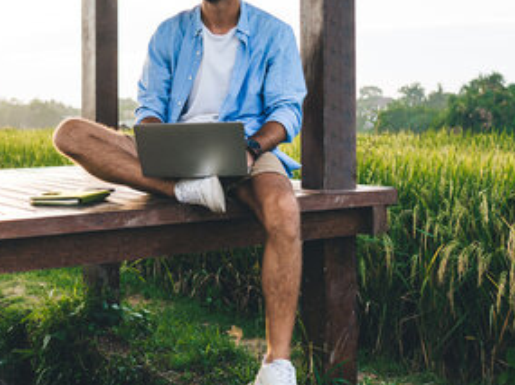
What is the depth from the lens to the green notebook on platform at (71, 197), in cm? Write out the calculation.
Edges: (29, 202), (111, 195)
Actual span across the view ≈ 33.1 cm
Apparent span = √((111 - 29)² + (202 - 195)²) = 82 px
Focal length ≈ 800 px
Distance = focal length × actual span / apparent span = 800 × 33.1 / 82 = 322.9 cm
